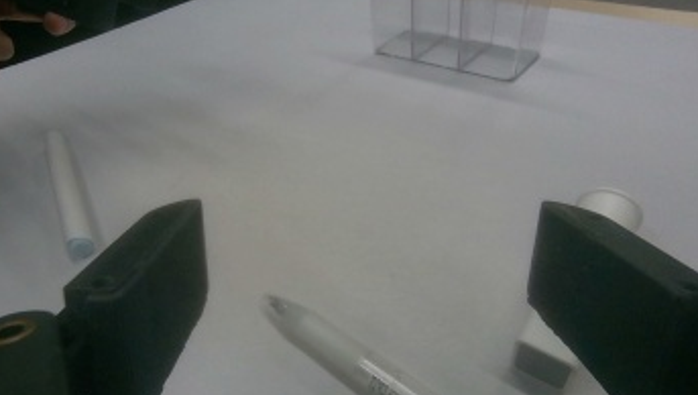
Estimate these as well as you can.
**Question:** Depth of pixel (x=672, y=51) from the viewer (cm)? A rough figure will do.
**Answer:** 34 cm.

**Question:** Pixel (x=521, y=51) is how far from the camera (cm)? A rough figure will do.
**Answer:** Depth: 32 cm.

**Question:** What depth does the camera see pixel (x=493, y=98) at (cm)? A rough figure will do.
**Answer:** Somewhere near 32 cm.

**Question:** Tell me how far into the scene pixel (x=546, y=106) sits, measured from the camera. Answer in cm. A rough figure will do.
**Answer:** That's 30 cm.

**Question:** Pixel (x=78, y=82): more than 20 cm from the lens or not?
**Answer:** yes

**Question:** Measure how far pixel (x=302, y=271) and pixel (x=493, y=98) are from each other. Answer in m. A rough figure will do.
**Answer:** Just about 0.19 m.

